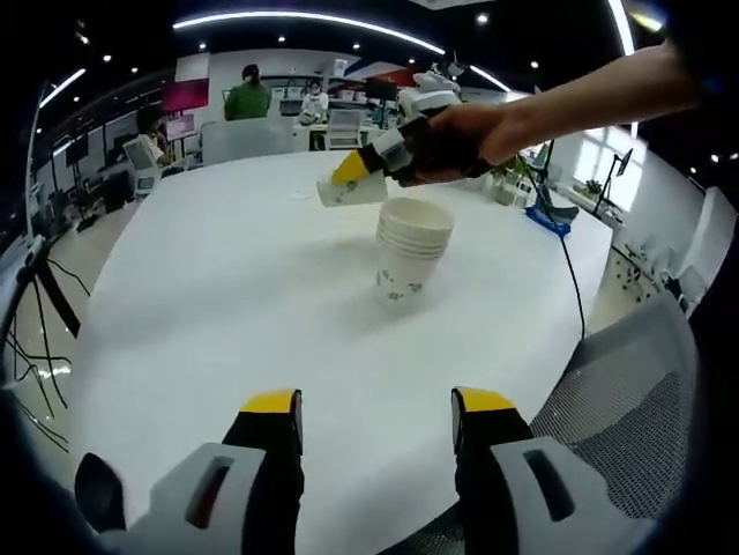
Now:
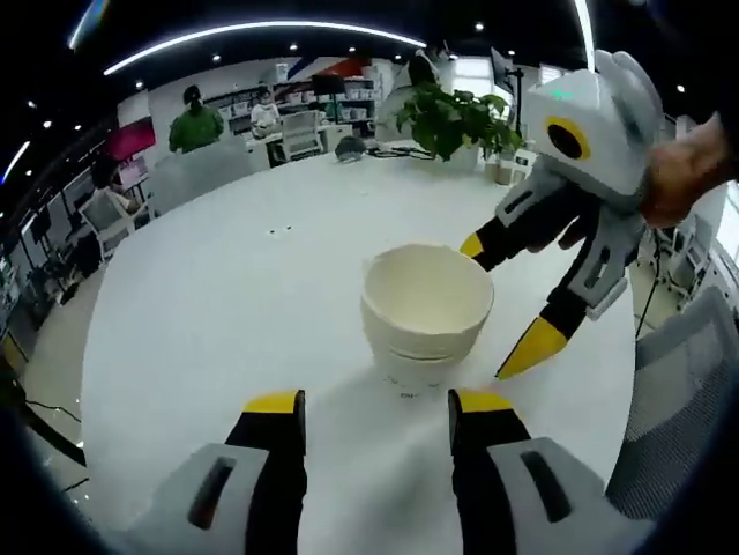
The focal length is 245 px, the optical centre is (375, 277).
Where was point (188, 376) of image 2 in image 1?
[208, 260]
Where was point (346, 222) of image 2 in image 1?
hidden
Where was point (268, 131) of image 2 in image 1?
[314, 120]
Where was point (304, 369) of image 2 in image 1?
[292, 267]
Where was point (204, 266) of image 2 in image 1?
[239, 204]
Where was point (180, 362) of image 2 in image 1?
[205, 252]
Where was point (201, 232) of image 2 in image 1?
[240, 184]
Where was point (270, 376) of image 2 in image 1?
[268, 267]
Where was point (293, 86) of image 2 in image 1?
[348, 83]
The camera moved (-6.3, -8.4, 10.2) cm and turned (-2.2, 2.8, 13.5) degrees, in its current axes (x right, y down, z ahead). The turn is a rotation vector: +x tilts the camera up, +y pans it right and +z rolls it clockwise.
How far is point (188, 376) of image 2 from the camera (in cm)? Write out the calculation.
Match in image 1: (208, 260)
Lens distortion: too large to triangulate
Depth by eye ≈ 19.4 cm
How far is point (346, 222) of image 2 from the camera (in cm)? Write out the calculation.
Match in image 1: hidden, so can't triangulate
Depth by eye ≈ 43.9 cm
